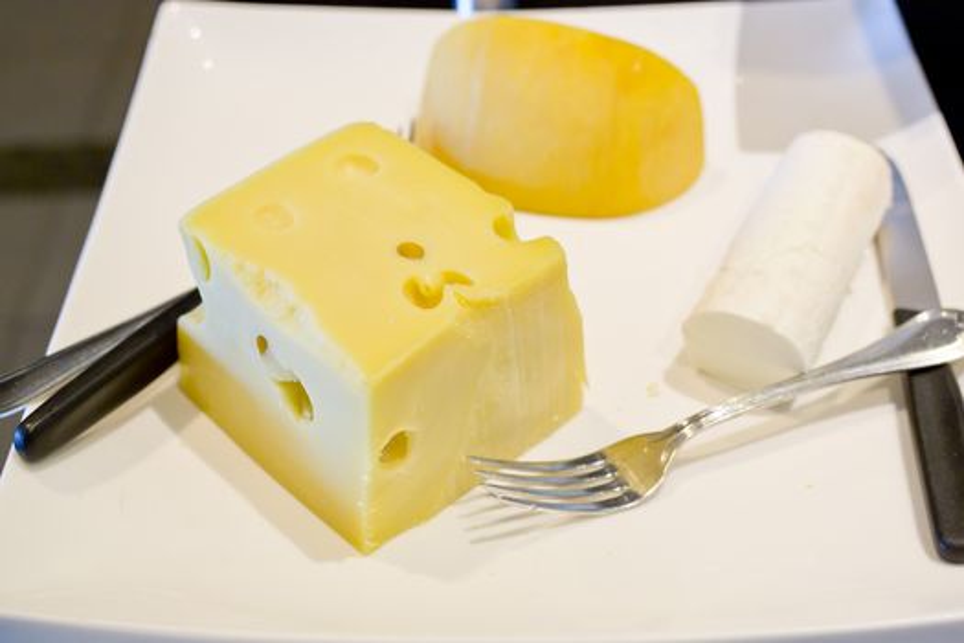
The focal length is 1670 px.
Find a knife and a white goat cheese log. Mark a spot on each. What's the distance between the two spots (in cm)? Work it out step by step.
Knife: at (105, 383), depth ≈ 53.7 cm
White goat cheese log: at (790, 261), depth ≈ 57.6 cm
Difference in the image plane ≈ 23.1 cm
Depth difference = 57.6 − 53.7 = 3.9 cm
Straight-line distance = √(difference in the image plane² + depth difference²) = √(23.1² + 3.9²) = 23.4 cm
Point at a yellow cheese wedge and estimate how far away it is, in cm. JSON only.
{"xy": [377, 329], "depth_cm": 49.5}
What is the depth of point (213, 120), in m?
0.674
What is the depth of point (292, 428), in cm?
51.7
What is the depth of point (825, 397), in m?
0.563
